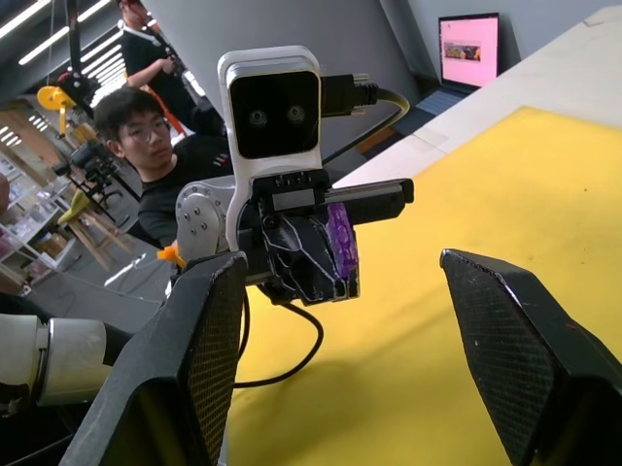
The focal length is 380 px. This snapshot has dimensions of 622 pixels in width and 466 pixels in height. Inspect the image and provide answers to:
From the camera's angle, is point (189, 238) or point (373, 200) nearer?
point (373, 200)

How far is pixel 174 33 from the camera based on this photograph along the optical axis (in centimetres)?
108.5

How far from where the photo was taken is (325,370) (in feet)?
1.181

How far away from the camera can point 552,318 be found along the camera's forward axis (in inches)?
2.59

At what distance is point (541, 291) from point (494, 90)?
680 millimetres

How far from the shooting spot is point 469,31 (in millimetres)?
1024

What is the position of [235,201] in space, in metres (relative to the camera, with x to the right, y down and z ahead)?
(-0.037, -0.014, 0.193)

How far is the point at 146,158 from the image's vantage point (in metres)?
1.095

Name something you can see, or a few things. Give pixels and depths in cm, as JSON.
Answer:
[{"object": "purple fuse", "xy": [340, 243], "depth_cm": 15.4}]

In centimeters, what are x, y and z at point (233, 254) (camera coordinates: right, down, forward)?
(-2.0, 0.7, 10.0)

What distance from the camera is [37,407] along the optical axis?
294 mm

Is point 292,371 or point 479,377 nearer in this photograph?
point 479,377

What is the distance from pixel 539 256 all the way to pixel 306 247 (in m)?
0.264

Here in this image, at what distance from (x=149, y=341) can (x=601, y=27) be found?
31.86 inches

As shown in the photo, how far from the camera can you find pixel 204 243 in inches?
10.84

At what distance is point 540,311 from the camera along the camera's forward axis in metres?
0.067

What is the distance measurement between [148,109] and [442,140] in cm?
80.7

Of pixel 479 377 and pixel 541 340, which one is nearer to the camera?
pixel 541 340
